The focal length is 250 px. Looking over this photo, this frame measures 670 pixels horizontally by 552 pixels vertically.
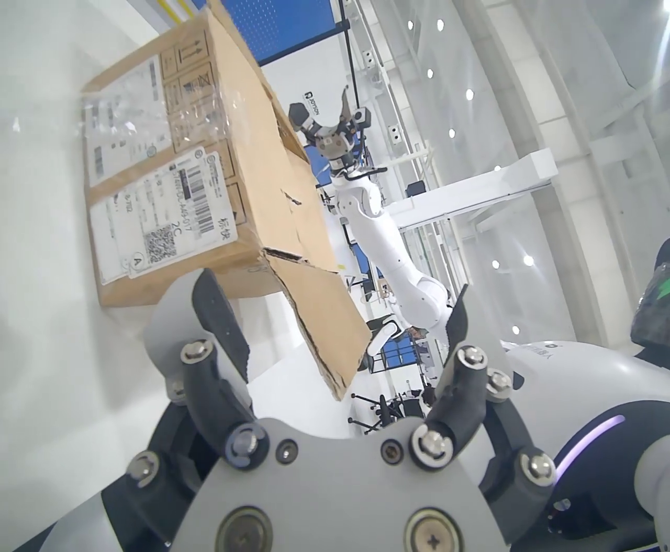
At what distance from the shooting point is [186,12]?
1627 millimetres

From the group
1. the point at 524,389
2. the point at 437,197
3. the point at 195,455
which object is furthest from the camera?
the point at 437,197

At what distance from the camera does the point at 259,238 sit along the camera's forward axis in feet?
0.64

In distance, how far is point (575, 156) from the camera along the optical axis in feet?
12.77

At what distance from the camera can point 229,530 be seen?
0.05m

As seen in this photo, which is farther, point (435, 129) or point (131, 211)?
point (435, 129)

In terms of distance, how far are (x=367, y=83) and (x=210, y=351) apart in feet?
22.66

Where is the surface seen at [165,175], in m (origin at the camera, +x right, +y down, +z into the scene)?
(-0.155, -0.088, 0.212)

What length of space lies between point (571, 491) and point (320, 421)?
7.322 feet

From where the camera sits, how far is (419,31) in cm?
548.8

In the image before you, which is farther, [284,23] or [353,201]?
[284,23]

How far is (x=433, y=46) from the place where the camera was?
17.686ft

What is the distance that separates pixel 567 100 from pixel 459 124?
83.53 inches

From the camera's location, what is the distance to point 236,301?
405 mm

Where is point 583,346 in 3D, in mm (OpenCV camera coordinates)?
(368, 108, 360)

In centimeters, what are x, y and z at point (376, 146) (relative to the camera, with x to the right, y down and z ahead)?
(82.1, -307.0, 588.1)

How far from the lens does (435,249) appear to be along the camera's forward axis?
6.84 meters

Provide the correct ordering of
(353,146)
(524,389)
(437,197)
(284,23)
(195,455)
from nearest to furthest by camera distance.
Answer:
(195,455)
(524,389)
(353,146)
(284,23)
(437,197)

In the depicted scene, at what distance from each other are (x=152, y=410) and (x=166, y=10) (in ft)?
7.78

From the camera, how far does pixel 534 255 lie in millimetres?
5036

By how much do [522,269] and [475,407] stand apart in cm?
659.5

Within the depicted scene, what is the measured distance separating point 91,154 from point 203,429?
1.023 ft

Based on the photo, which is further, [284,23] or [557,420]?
[284,23]
